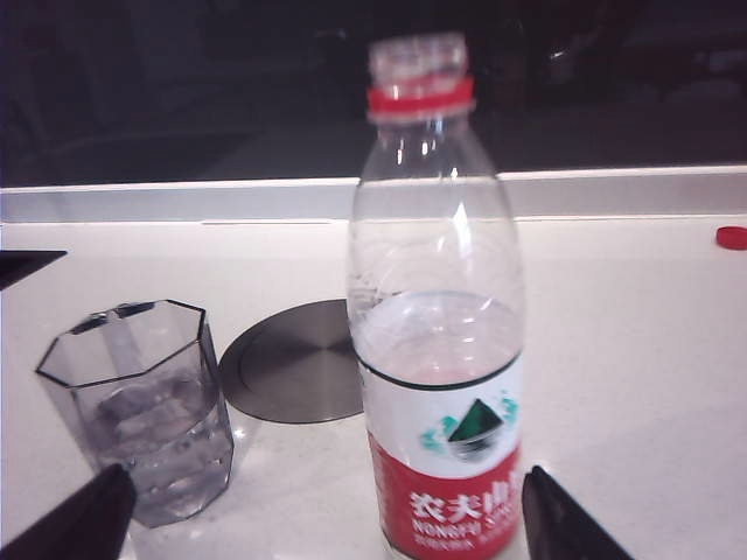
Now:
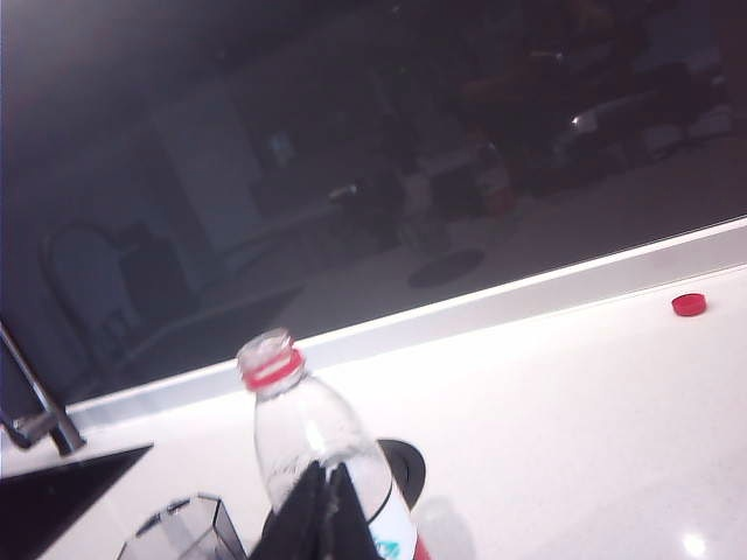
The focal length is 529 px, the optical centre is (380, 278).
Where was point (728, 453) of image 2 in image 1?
out of view
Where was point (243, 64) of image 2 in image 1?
out of view
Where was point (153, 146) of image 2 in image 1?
out of view
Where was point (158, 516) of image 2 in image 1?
[100, 316]
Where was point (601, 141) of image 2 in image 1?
[684, 39]
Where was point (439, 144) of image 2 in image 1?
out of view
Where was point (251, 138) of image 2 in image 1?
out of view
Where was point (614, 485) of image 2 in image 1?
[660, 401]
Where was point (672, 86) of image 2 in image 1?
out of view
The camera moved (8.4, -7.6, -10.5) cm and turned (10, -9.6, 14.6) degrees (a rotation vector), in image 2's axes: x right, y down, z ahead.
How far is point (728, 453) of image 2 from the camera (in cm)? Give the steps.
In image 1: out of view, so can't triangulate
Estimated depth ≈ 39.1 cm
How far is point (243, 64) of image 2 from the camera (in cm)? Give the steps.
In image 1: out of view, so can't triangulate
Estimated depth ≈ 73.1 cm
